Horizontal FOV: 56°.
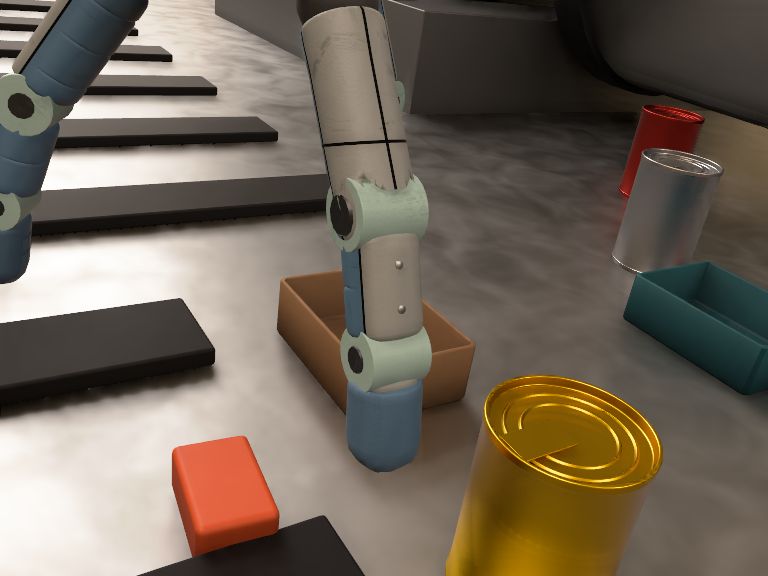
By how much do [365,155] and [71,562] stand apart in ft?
0.667

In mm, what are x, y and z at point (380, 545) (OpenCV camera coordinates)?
(-1, 105, 295)

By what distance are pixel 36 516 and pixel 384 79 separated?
228 mm

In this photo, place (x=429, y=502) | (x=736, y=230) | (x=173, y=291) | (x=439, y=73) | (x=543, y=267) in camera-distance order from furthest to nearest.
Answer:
(x=439, y=73) > (x=736, y=230) > (x=543, y=267) > (x=173, y=291) > (x=429, y=502)

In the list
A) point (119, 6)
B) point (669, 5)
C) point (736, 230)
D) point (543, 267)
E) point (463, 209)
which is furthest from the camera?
point (669, 5)

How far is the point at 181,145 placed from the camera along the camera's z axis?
717mm

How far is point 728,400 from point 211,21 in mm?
1275

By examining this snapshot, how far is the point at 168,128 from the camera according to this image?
0.721 m

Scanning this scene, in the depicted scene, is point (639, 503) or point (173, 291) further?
point (173, 291)

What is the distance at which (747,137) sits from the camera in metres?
1.119

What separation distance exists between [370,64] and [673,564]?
0.255 meters

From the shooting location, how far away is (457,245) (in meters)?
0.585

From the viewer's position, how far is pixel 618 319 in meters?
0.506

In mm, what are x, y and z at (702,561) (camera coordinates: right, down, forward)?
(137, 117, 311)

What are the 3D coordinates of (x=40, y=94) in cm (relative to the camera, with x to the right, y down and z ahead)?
(-9.6, -5.4, 20.2)

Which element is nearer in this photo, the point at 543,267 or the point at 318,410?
the point at 318,410

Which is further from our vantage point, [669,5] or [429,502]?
[669,5]

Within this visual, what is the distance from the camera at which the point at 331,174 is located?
0.539 ft

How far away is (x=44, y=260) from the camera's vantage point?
471mm

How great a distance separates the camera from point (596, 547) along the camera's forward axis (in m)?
0.237

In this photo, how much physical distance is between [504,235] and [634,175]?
8.48 inches

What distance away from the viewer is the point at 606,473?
0.773 feet

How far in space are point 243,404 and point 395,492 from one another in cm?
9.2
